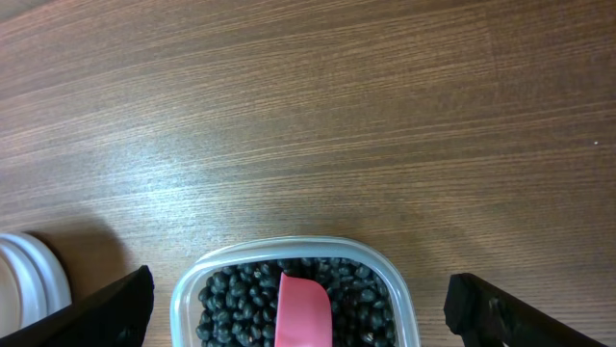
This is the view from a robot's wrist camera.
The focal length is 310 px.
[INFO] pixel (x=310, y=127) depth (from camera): 27 centimeters.
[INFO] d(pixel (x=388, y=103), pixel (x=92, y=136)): 30 centimeters.
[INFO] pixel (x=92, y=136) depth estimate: 33 centimeters.
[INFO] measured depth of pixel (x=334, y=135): 26 centimeters.
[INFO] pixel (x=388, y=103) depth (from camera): 25 centimeters.
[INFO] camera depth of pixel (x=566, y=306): 22 centimeters.
